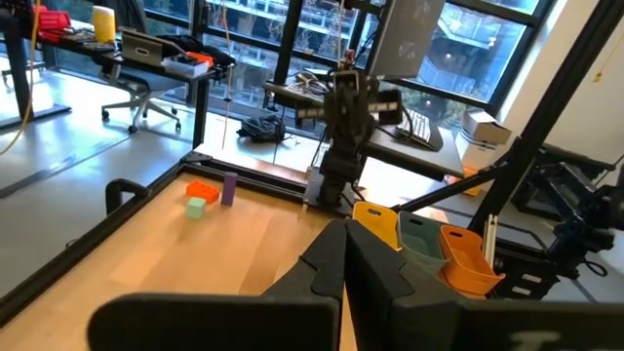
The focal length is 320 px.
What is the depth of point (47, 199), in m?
1.797
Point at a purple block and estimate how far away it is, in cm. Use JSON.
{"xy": [229, 190], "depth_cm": 71.4}
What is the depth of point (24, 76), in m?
2.176
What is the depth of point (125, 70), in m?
2.814
